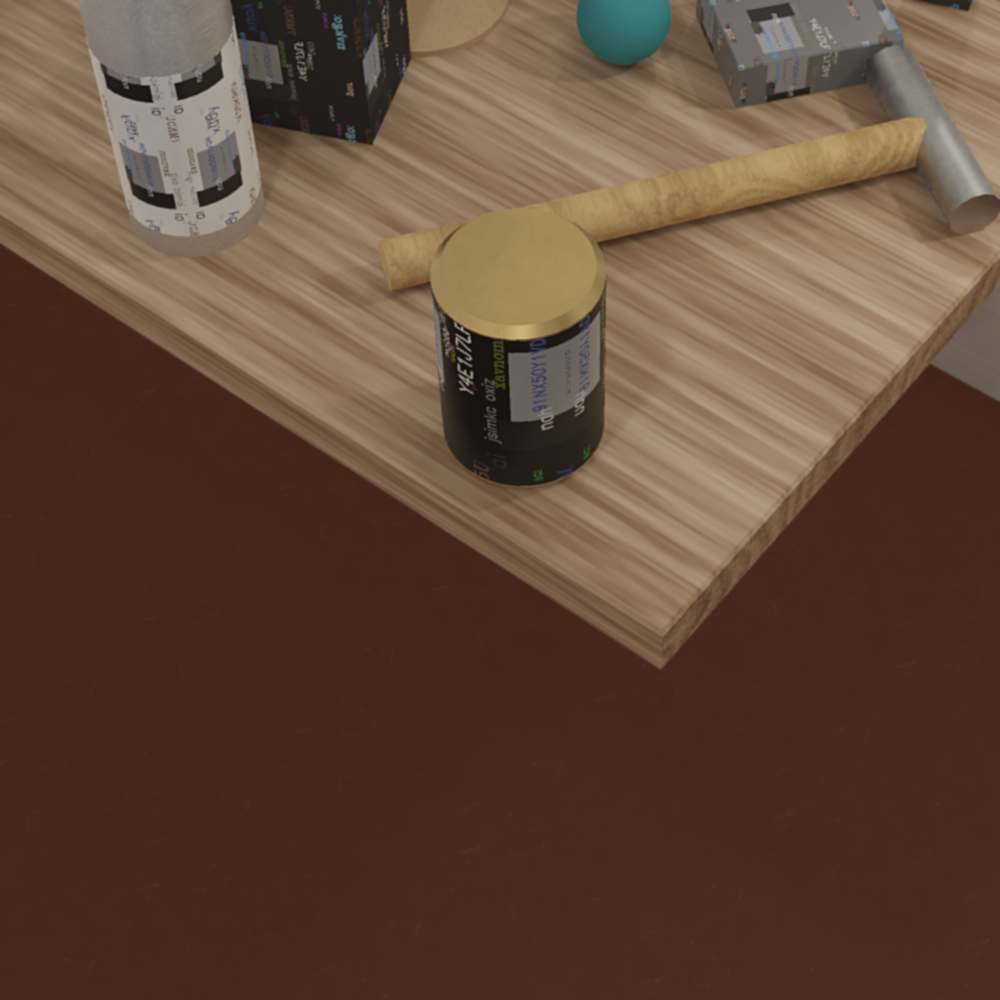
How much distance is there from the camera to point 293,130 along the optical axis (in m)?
1.112

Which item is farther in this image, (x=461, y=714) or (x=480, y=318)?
(x=461, y=714)

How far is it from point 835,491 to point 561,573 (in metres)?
1.138

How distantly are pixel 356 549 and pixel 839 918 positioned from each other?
1.852 feet

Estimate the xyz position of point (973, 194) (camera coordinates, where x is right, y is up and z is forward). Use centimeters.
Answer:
(22.7, 14.6, 103.5)

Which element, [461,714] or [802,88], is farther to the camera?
[461,714]

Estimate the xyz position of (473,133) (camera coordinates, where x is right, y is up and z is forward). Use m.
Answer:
(-0.014, 0.188, 1.108)

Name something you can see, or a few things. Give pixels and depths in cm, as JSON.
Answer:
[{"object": "can", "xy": [520, 345], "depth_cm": 88.9}]

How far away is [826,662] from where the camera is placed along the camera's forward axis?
1.936 metres

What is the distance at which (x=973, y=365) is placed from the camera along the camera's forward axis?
209.5 centimetres

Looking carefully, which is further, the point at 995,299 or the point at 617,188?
the point at 995,299

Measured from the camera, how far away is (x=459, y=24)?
1.151 m

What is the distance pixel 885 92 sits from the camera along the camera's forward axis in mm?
1089

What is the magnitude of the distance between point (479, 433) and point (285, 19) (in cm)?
24.9

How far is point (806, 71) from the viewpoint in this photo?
110.2cm

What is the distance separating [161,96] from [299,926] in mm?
983

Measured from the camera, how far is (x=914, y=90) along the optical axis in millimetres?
1079

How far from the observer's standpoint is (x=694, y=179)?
1.048m
